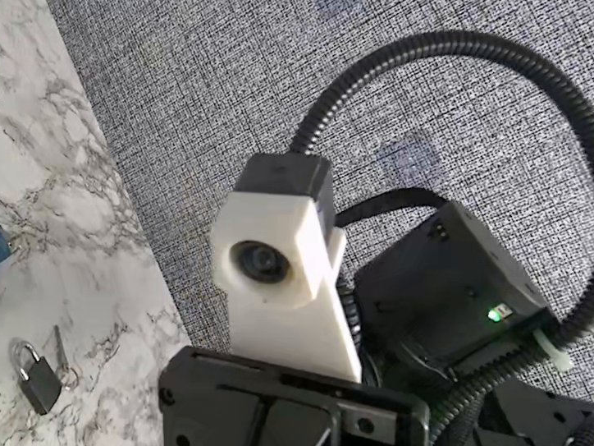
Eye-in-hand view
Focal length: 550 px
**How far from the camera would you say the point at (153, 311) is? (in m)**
Looks like 0.653 m.

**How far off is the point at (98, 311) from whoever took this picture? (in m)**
0.526 m, roughly.

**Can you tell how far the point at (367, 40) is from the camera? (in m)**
0.747 m, roughly.

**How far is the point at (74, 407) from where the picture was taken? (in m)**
About 0.429 m from the camera.

